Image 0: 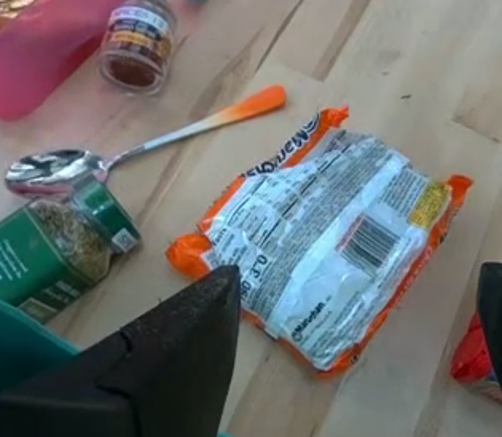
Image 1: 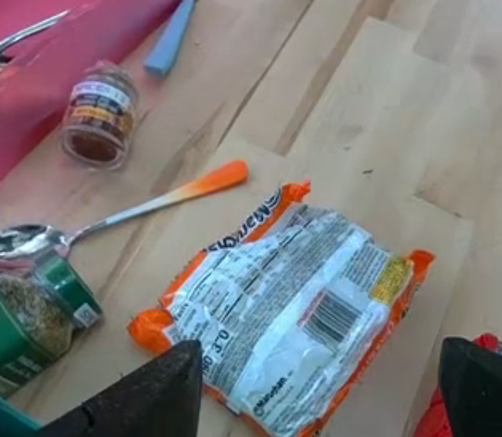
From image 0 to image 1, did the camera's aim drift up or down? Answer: up
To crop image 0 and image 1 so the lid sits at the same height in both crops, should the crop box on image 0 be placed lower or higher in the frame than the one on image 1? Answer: higher
